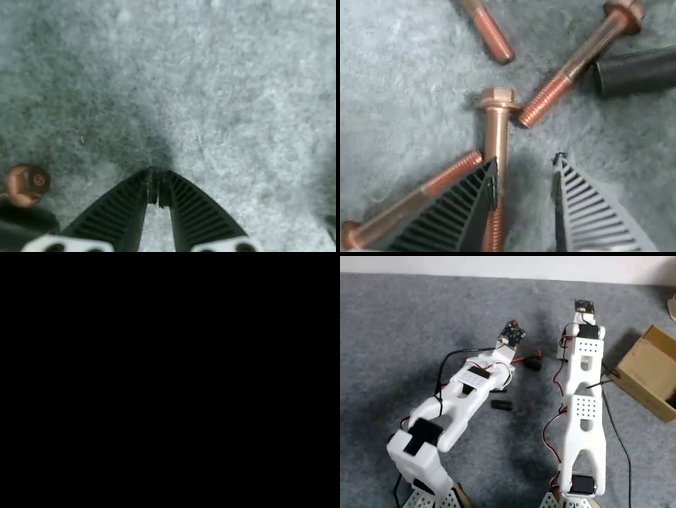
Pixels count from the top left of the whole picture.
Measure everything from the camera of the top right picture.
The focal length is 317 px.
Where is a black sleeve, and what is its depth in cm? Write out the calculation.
Pixel: (641, 72)
Endpoints: (636, 51), (642, 93)
Span in the image = sqrt((642 - 636)**2 + (93 - 51)**2) = 42 px
Real span ~ 1.8 cm
Depth = focal length * real span / span in the image = 317 * 1.8 / 42 = 13.6 cm
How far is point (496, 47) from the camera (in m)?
0.15
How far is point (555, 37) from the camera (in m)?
0.16
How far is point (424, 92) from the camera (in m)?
0.16
